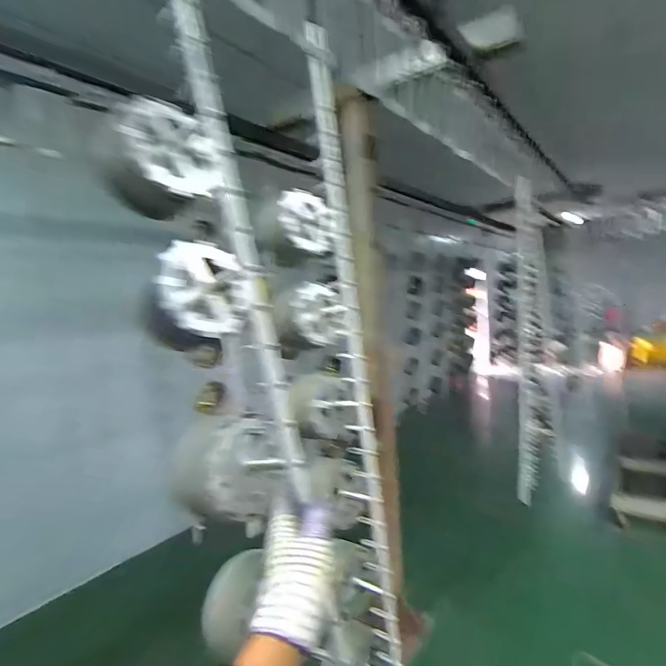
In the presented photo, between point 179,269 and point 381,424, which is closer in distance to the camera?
point 179,269

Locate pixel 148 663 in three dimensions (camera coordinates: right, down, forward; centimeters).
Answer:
(-80.6, 145.4, 194.5)

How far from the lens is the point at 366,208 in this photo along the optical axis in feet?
5.969

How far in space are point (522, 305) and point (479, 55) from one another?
1156mm

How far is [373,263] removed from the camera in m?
1.910

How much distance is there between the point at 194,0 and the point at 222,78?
1.235ft

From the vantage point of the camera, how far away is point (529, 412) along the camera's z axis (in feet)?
6.961

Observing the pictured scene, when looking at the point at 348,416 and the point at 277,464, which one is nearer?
the point at 277,464

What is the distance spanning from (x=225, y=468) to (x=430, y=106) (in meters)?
1.149

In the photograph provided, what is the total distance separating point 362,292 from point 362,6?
1.101 m

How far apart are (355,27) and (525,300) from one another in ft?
5.219

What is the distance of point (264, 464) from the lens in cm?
51.4

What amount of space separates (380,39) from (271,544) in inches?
42.43

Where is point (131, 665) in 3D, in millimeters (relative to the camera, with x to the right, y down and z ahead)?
(-871, 1454, 1937)

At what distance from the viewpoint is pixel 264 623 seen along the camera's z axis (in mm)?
397

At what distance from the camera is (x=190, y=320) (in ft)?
1.755

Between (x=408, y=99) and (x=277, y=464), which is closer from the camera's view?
(x=277, y=464)

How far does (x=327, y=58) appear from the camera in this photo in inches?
32.82

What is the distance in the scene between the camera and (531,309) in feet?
7.032

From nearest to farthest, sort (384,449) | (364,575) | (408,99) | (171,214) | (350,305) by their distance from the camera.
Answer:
(171,214) < (350,305) < (364,575) < (408,99) < (384,449)

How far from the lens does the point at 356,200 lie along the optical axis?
1.753 m

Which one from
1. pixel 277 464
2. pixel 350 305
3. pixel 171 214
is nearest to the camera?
pixel 277 464

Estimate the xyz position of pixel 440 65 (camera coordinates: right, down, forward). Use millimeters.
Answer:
(311, -768, 1236)
